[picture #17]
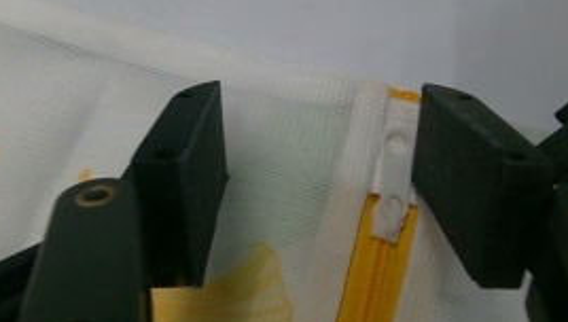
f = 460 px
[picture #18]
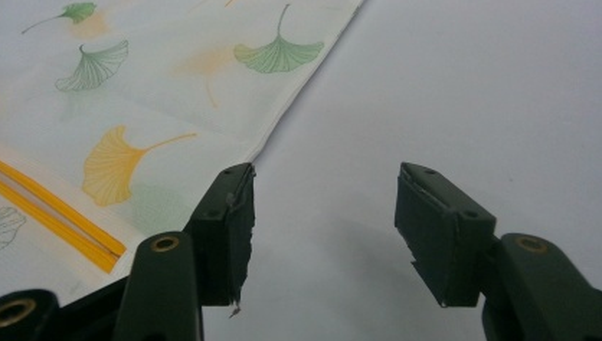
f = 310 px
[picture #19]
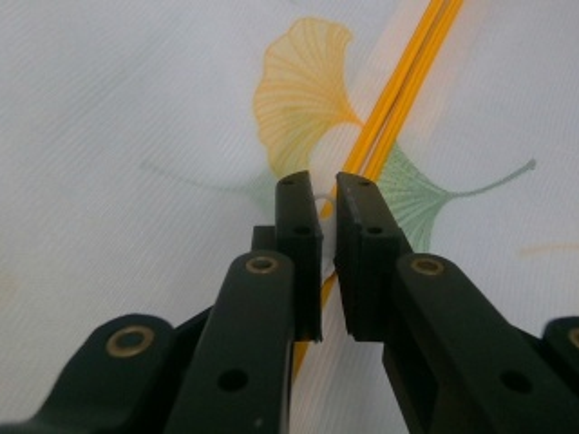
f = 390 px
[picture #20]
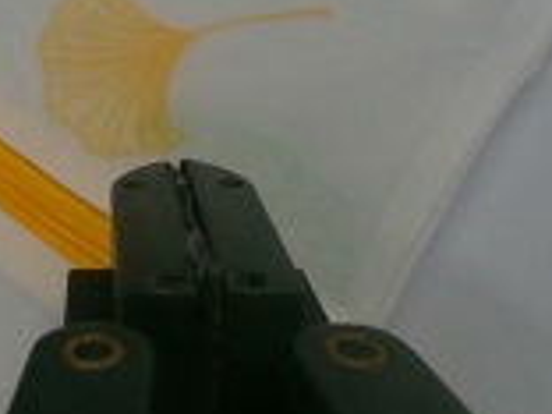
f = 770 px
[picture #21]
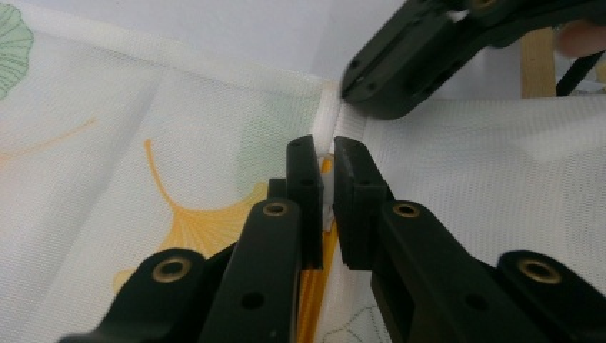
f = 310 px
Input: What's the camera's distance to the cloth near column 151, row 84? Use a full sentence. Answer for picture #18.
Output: Seen from the camera, the cloth near column 151, row 84 lies at a depth of 7.9 inches.
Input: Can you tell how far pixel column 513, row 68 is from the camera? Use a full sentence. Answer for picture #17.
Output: Pixel column 513, row 68 has a depth from the camera of 5.0 inches.
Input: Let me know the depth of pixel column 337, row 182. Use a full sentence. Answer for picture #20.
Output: Pixel column 337, row 182 lies at roughly 5.9 inches from the camera.
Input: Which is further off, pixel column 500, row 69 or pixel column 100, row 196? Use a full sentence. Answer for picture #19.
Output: Between pixel column 500, row 69 and pixel column 100, row 196, the greater distance from the camera belongs to pixel column 500, row 69.
